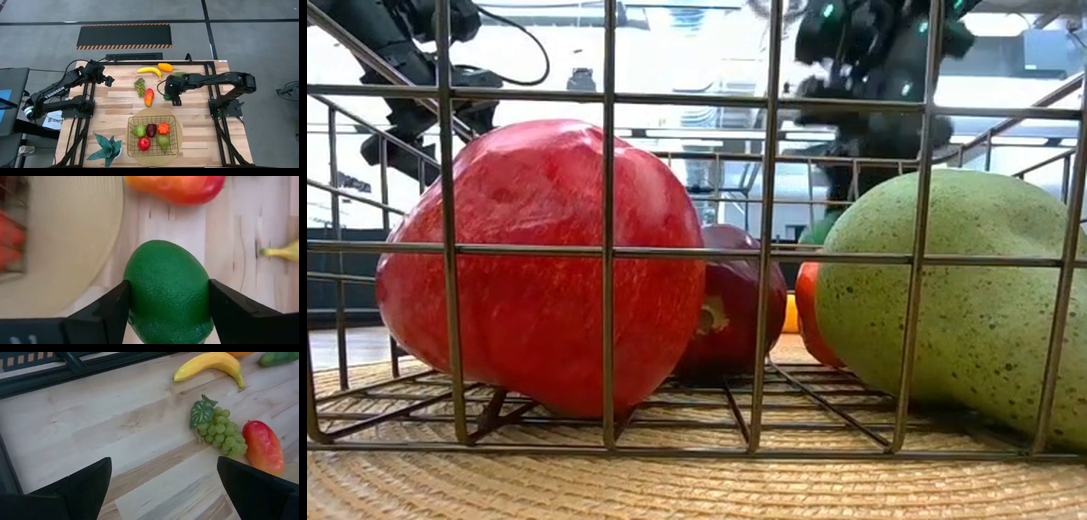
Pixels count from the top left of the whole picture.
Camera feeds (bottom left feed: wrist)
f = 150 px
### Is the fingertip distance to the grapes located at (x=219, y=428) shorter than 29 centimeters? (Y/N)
Y

